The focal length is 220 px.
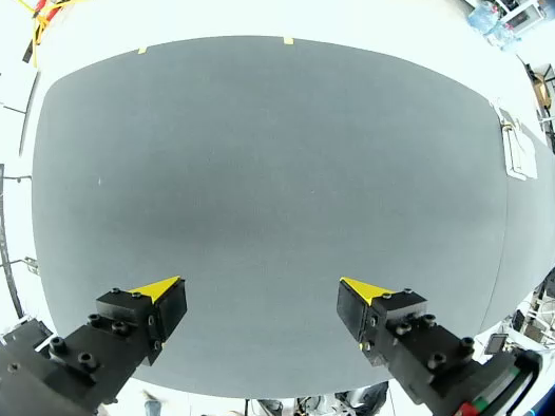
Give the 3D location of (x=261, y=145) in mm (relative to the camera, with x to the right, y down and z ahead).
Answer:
(-22, -89, 308)

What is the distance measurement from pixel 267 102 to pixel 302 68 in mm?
88

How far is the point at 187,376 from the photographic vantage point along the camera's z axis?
0.318 m

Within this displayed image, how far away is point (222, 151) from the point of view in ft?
0.997

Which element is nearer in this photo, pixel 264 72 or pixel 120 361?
pixel 120 361

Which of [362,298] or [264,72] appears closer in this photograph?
[362,298]

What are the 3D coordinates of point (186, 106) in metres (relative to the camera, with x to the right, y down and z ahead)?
(-0.137, -0.156, 0.296)

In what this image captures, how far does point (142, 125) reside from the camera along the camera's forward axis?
29.2 cm

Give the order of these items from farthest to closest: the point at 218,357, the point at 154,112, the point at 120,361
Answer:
the point at 218,357 → the point at 154,112 → the point at 120,361

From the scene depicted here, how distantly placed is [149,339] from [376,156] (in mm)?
353

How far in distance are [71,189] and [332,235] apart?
473 mm

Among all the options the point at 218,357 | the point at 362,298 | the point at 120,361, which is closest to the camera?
the point at 120,361

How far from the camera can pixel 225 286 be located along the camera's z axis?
314 millimetres

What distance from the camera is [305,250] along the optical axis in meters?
0.319

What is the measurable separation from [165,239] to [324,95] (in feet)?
1.078

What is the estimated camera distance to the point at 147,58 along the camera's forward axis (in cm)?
28.3

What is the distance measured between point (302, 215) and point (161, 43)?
0.394 metres

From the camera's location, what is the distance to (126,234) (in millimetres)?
298

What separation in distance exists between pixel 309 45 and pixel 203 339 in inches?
20.86

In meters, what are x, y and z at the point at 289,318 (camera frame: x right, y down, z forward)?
(0.022, 0.174, 0.323)

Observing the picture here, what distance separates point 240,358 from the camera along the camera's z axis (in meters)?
0.322

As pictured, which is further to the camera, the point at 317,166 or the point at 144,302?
the point at 317,166

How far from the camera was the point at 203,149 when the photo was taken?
302mm
